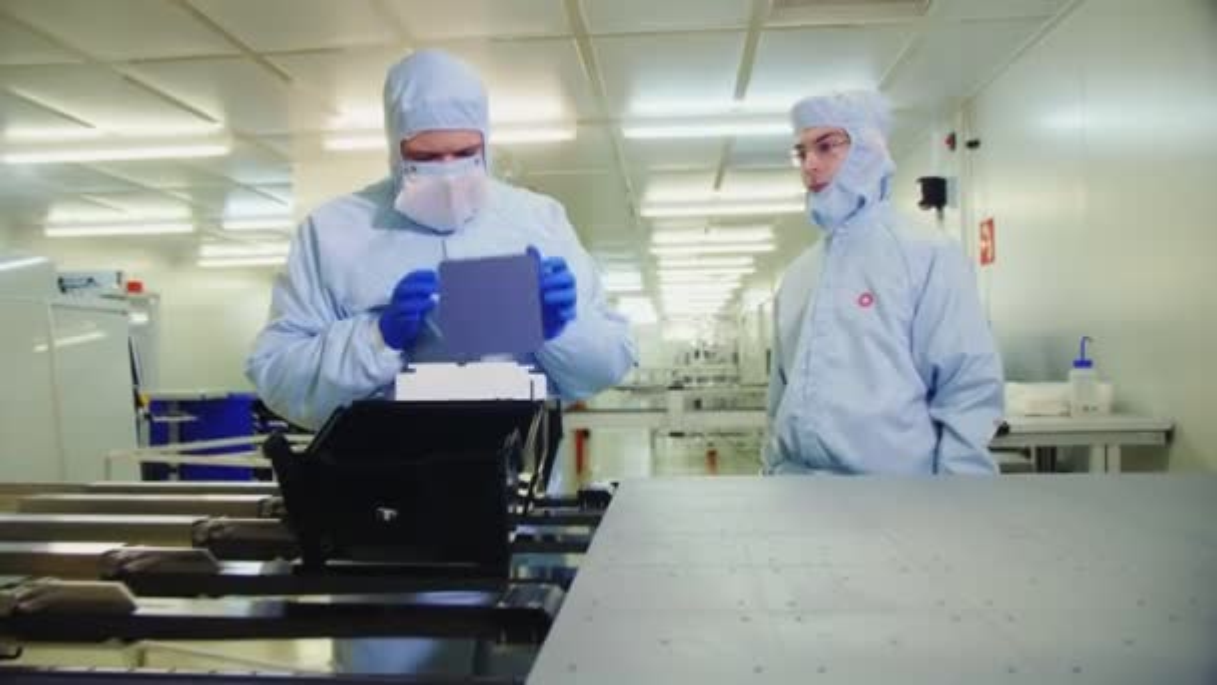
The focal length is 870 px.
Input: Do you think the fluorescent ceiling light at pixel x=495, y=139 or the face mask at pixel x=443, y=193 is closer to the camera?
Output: face mask
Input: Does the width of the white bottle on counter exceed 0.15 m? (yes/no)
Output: no
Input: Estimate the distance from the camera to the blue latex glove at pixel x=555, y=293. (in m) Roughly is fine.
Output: 1.3
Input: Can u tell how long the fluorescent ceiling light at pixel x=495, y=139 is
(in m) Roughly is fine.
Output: 1.2
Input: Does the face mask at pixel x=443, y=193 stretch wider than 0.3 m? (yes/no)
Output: no
